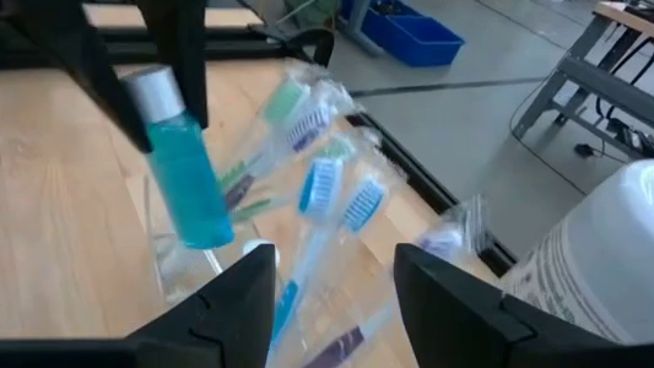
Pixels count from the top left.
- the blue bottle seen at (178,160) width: 2.6cm
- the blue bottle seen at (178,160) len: 8.9cm
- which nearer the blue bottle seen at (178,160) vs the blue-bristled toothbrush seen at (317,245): The blue bottle
